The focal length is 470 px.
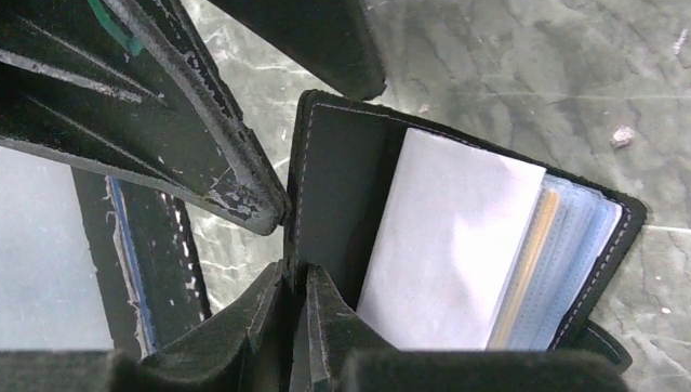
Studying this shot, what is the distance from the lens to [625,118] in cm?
15.3

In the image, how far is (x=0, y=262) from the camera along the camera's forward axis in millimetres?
465

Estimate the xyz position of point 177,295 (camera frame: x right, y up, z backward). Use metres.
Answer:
(-0.109, -0.064, -0.293)

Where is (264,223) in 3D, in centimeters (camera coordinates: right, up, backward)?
(-2.0, -0.7, -11.2)

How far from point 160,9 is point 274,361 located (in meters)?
0.077

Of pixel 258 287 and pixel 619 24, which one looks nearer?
pixel 258 287

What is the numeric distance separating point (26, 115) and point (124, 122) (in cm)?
2.5

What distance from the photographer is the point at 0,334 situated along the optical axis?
1.602ft

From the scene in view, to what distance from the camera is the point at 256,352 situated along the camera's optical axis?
79 millimetres

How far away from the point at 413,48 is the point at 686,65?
0.289 ft

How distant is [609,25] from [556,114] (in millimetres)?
30

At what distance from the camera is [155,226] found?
30.2 centimetres

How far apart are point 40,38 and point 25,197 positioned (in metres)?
0.393

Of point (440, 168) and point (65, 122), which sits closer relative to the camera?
point (65, 122)

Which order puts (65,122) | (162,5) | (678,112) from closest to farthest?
(162,5) → (65,122) → (678,112)

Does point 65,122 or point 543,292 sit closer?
point 65,122

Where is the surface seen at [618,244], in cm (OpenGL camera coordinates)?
(8.5, -1.5, -15.1)

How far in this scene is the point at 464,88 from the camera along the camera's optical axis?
0.181 m

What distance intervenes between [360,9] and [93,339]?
343mm

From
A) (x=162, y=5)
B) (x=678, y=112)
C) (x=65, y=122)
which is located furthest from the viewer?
(x=678, y=112)

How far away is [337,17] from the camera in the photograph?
0.153 meters

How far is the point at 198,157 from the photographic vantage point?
104mm

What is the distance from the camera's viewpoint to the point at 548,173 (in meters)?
0.162
